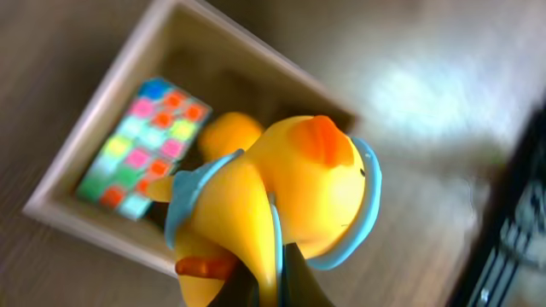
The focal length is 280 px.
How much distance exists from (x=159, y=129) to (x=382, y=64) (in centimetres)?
28.8

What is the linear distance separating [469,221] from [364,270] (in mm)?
179

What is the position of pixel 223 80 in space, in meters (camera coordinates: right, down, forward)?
(-0.056, -0.083, 0.313)

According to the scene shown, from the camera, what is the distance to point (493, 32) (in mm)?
405

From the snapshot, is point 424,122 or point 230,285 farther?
point 424,122

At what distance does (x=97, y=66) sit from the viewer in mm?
286

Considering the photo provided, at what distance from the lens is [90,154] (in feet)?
0.741

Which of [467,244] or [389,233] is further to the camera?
[467,244]

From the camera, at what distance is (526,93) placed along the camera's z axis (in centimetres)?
42.2

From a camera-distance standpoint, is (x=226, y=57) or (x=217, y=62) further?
(x=217, y=62)

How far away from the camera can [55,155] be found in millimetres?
279

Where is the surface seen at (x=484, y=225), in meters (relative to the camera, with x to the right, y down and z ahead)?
(0.311, 0.105, 0.405)

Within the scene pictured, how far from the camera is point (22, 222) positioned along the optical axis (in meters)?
0.273

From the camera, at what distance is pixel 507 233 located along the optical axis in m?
0.399

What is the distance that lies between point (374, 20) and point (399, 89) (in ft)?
0.318

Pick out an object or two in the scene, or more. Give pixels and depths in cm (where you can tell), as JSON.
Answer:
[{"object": "yellow toy", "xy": [316, 188]}, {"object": "block", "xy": [143, 147], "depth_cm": 24.3}, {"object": "container", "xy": [85, 146], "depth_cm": 20.8}, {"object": "duck", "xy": [290, 196]}]

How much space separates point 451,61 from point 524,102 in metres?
0.146

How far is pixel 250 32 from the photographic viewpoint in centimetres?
32.2
